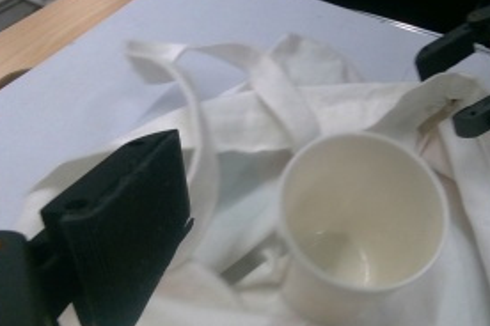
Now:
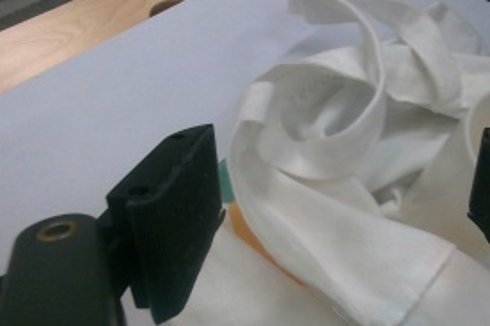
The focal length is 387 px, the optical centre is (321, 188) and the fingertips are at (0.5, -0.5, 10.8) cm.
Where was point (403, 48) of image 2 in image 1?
[248, 95]
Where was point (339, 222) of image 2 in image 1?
[174, 325]
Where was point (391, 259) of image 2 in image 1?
out of view
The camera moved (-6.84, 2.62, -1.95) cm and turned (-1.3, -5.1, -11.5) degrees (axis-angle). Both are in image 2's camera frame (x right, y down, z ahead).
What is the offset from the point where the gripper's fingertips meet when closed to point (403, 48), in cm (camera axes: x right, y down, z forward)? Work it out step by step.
In image 1: (248, 95)
Lens distortion: small
With the camera's turn undone = (248, 95) rotated by (1.3, 5.1, 11.5) degrees = (303, 78)
Parallax in x = 303 - 403 = -100 px
Pixels from centre = 303 - 321 = -18 px
Depth = (focal length * move right - pixels from centre * move ahead) / parallax = (387 * (-6.84) - (-18) * (-1.95)) / (-100) = (-2647.08 - 35.1) / (-100) = -2682.18 / (-100) = 26.8 cm
Right of the camera = (x - centre x) * depth / focal length = (403 - 321) * 26.8 / 387 = 5.7 cm
Down from the camera = (y - centre y) * depth / focal length = (48 - 188) * 26.8 / 387 = -9.7 cm
From the fingertips = (right, down, depth) - fingertips = (5.7, -9.7, 26.8) - (0.5, -0.5, 10.8) = (5.2, -9.2, 16.0) cm
If I closed now, would that point be between the fingertips? no
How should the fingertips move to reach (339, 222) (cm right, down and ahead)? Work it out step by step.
In image 1: (174, 325)
Lens distortion: small
With the camera's turn undone = (174, 325) rotated by (1.3, 5.1, 11.5) degrees = (191, 284)
Parallax in x = 191 - 339 = -148 px
Pixels from centre = 191 - 321 = -130 px
Depth = (focal length * move right - pixels from centre * move ahead) / parallax = (387 * (-6.84) - (-130) * (-1.95)) / (-148) = (-2647.08 - 253.5) / (-148) = -2900.58 / (-148) = 19.6 cm
Right of the camera = (x - centre x) * depth / focal length = (339 - 321) * 19.6 / 387 = 0.9 cm
Down from the camera = (y - centre y) * depth / focal length = (222 - 188) * 19.6 / 387 = 1.7 cm
From the fingertips = (right, down, depth) - fingertips = (0.9, 1.7, 19.6) - (0.5, -0.5, 10.8) = (0.4, 2.2, 8.8) cm
If I closed now, would that point be between the fingertips? no
